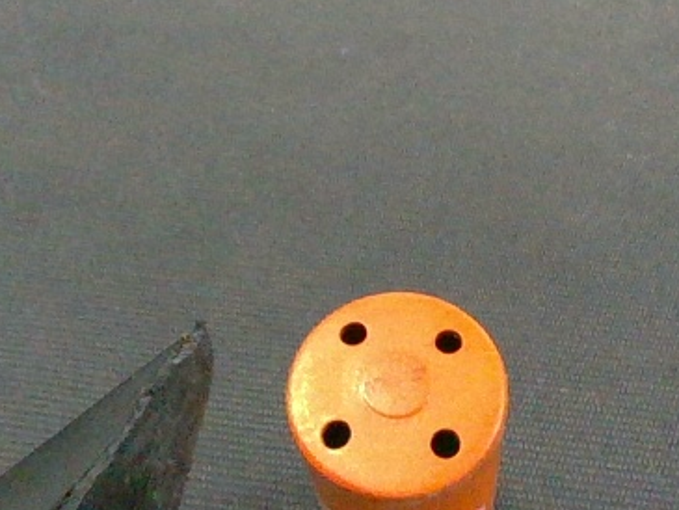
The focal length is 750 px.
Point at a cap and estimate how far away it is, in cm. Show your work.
Position in the image: (395, 429)
Endpoints: (296, 443), (501, 443)
Span in the image = 501 - 296 = 205 px
True span ≈ 3.9 cm
Distance from the camera = focal length * true span / span in the image = 750 * 3.9 / 205 = 14.3 cm
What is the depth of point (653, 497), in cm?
21.2
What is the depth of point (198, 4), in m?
0.400
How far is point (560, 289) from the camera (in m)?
0.263
